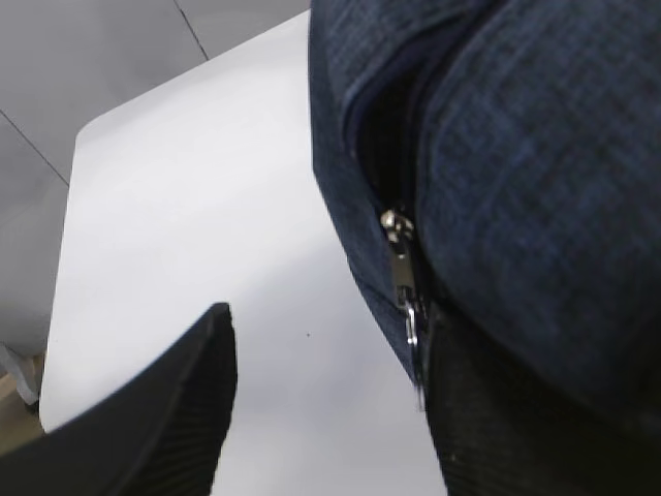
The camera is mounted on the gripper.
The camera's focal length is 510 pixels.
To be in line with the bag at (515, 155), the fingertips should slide 2.7 centimeters to the right.
